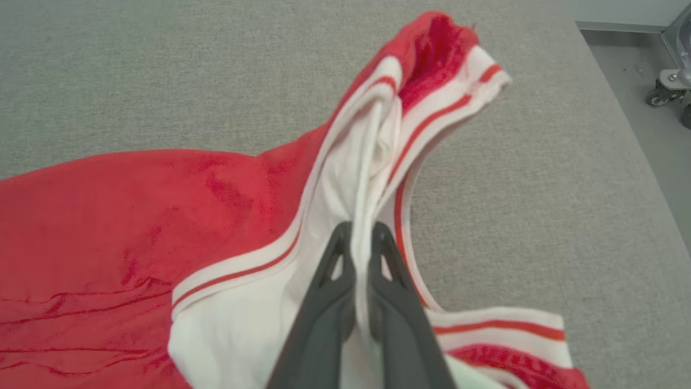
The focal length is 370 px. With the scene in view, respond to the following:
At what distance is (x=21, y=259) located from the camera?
18.5cm

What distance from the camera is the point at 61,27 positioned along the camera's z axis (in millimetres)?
270

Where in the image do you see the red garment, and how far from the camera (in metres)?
(39, 261), 0.184 metres

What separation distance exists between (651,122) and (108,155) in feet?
2.785

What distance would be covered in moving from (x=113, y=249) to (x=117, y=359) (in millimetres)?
53

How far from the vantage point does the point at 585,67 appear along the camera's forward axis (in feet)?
0.902

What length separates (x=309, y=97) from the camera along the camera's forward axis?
0.244 metres

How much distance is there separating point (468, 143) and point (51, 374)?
9.99 inches

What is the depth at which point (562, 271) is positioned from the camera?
203 millimetres

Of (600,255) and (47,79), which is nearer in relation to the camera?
(600,255)

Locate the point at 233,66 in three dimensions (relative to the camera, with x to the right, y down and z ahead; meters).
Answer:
(-0.075, -0.086, 0.253)

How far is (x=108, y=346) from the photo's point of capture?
170 mm

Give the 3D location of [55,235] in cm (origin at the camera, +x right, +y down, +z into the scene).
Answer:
(-14.9, 2.1, 19.0)

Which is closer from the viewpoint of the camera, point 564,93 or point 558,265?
point 558,265

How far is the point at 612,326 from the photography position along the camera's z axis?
0.191 metres

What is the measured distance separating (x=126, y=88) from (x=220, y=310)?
0.571 feet

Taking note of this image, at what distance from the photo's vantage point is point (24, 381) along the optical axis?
0.534 ft

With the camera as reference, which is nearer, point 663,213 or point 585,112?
point 663,213
